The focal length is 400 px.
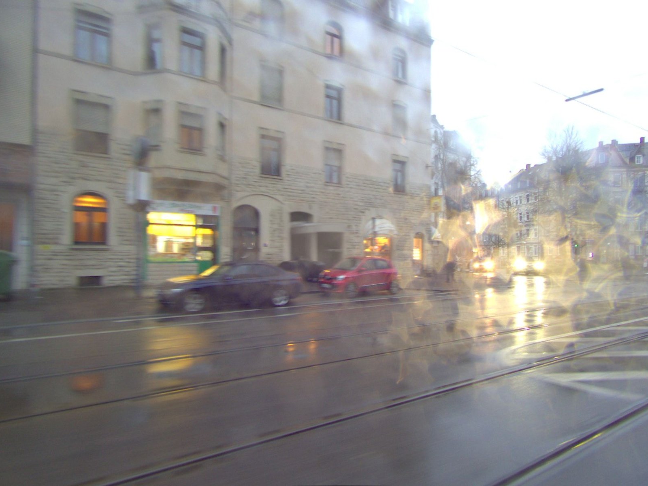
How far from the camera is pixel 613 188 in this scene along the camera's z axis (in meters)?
63.9

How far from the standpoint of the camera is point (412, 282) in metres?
19.9

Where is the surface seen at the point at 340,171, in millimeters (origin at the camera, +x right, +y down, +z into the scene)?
(981, -3902, 22762)

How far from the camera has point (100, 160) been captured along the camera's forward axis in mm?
16407

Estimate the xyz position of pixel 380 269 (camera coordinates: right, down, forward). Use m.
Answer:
(2.37, 1.07, 16.49)

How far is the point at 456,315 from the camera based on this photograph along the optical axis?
9301mm

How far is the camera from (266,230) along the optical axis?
2015 centimetres

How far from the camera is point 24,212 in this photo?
15.1 metres

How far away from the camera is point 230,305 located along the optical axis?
12.6 m

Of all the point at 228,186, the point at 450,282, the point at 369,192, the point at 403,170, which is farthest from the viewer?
the point at 403,170

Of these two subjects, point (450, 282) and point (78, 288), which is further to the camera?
point (450, 282)

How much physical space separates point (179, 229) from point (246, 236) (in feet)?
13.0

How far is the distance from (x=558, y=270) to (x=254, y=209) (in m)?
26.3

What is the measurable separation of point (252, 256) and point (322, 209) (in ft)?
15.1

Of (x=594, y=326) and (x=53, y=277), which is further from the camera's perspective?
(x=53, y=277)

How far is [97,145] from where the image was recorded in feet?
54.4

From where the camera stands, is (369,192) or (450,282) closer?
(450,282)

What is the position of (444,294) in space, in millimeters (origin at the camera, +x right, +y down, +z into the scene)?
(4627, 1916, 15121)

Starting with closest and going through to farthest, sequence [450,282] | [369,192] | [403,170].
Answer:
[450,282] → [369,192] → [403,170]

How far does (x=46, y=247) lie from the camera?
50.5 feet

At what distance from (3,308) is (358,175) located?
17.2 metres

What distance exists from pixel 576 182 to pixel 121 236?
43482 millimetres

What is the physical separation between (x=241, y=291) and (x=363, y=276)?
5156 millimetres
